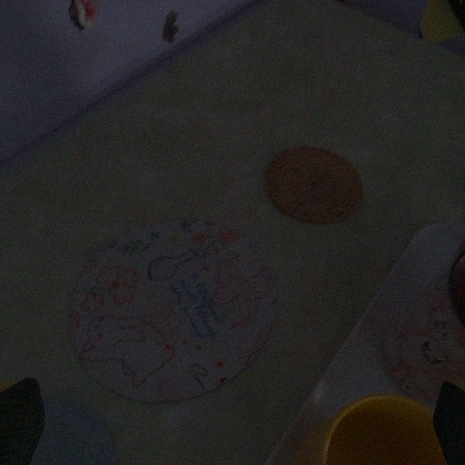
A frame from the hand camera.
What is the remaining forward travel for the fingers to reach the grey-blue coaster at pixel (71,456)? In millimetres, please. 111
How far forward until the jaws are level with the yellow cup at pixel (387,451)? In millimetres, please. 114
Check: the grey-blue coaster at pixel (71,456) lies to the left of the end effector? Yes.
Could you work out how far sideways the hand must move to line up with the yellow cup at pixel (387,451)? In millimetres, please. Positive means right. 108
